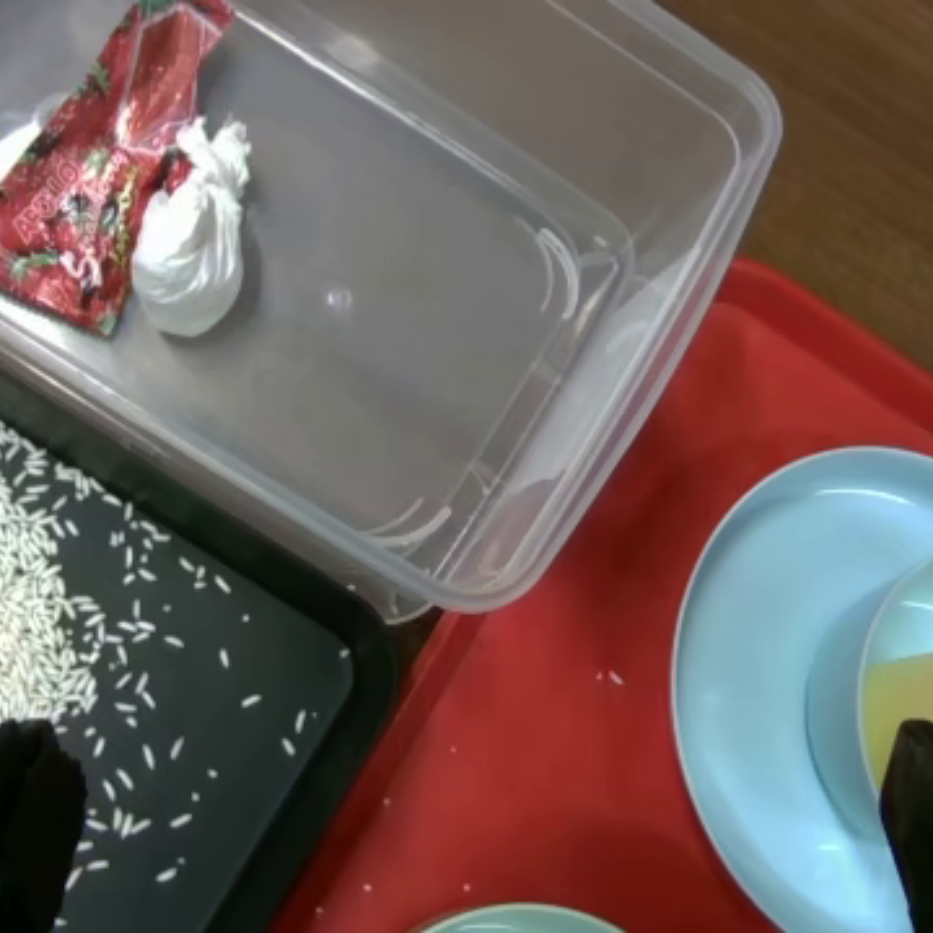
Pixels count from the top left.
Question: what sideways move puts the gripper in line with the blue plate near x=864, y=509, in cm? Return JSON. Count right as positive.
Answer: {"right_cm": 15}

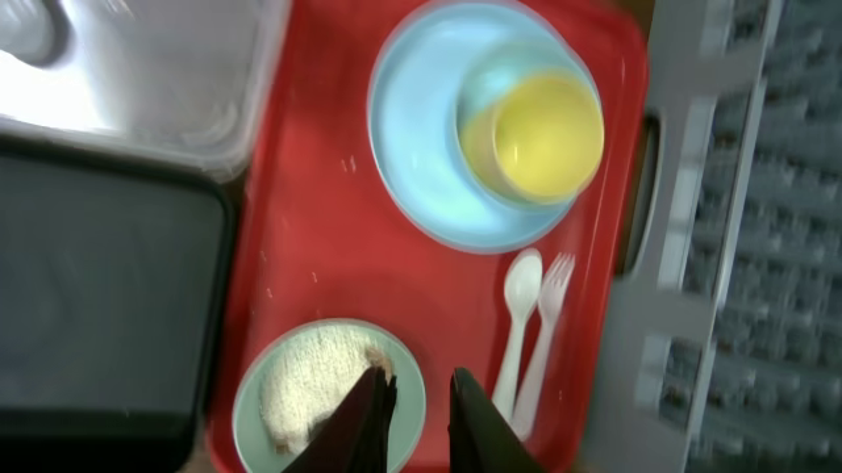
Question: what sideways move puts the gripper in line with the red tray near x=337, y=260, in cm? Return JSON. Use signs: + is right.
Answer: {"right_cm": -6}

